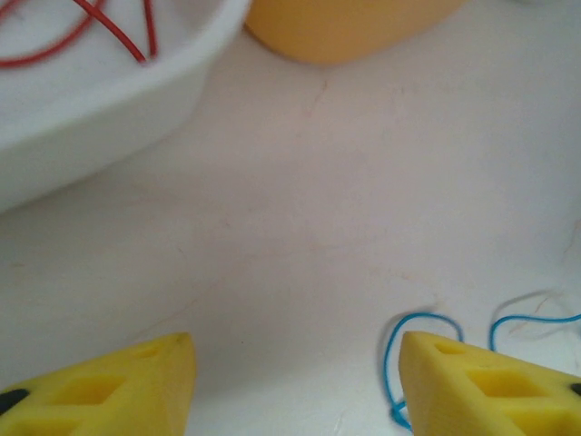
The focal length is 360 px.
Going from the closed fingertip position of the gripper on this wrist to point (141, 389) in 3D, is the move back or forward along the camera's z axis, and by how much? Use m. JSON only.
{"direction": "back", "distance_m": 0.029}

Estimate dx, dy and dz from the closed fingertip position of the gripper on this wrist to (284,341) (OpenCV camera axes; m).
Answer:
(-0.004, 0.014, 0.046)

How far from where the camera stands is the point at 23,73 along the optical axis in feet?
0.424

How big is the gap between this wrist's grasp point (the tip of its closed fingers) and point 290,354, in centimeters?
4.9

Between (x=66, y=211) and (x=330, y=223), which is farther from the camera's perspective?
(x=330, y=223)

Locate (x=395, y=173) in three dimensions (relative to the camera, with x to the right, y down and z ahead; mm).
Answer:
(50, -21, 172)

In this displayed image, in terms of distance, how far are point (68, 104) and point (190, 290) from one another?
79 mm

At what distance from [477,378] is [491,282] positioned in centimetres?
12.2

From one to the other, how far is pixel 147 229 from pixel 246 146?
0.053m

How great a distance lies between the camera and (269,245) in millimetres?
146

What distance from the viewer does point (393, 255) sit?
162 mm

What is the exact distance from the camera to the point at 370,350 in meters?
0.150

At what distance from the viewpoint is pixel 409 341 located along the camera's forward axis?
0.282ft

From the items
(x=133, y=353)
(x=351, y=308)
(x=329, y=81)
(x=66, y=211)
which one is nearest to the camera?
(x=133, y=353)

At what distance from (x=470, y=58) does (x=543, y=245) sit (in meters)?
0.113

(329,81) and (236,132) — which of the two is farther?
(329,81)

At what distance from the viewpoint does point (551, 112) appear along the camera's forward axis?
0.217m

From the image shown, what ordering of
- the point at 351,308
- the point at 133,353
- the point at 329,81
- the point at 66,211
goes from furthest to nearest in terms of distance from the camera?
1. the point at 329,81
2. the point at 351,308
3. the point at 66,211
4. the point at 133,353

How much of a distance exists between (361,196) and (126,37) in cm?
11.8

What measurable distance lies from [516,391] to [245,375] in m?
0.092

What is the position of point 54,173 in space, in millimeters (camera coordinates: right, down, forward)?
(-68, -12, 101)

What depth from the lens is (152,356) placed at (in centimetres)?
7.7

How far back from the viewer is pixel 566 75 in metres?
0.229

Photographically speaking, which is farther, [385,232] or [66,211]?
[385,232]

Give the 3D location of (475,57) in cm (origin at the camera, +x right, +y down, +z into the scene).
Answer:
(10.8, -9.3, 20.7)

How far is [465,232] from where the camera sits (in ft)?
0.582

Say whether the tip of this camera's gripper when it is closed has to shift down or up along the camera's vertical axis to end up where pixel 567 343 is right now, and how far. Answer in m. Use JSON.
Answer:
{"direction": "down", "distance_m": 0.030}
